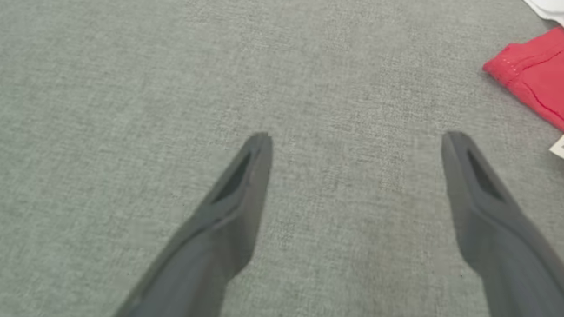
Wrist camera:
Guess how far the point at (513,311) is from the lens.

Estimated at 2.6 in.

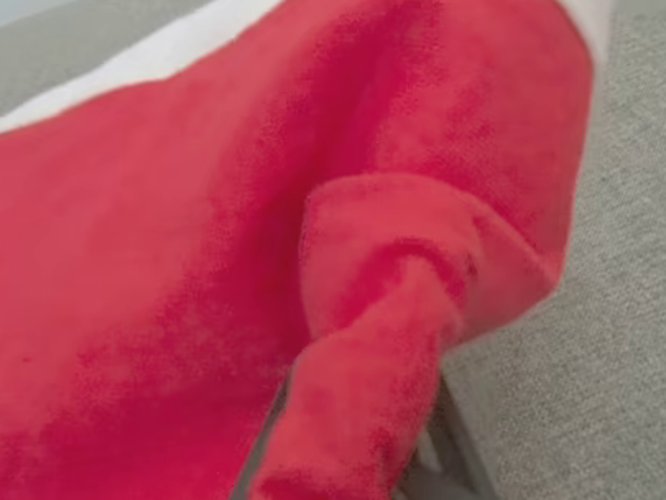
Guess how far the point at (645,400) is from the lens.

Estimated at 6.2 in.

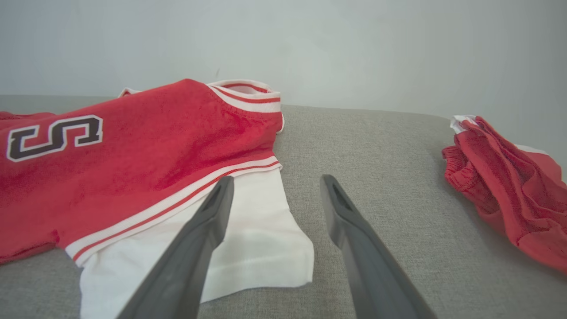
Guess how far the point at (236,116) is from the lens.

Estimated at 7.8 in.

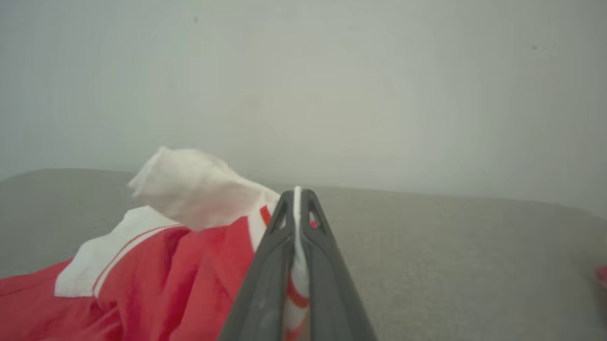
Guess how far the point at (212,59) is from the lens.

Estimated at 19.6 in.

